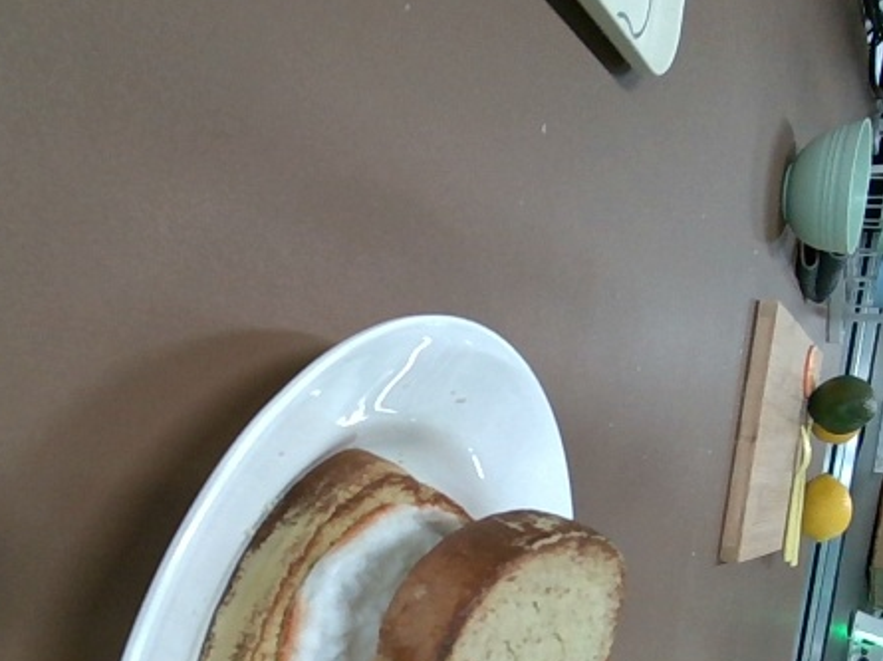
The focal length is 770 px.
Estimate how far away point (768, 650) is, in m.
1.006
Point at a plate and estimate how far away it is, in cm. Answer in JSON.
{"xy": [431, 394], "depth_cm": 23.0}
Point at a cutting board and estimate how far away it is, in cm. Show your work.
Pixel: (770, 415)
Opposite edges: (753, 559), (791, 314)
Apparent size = √((791 − 753)² + (559 − 314)²) = 248 px
Real size ≈ 24.1 cm
Distance = focal length × real size ÷ apparent size = 770 × 24.1 ÷ 248 = 74.8 cm
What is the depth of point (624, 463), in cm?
44.9
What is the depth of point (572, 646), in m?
0.218
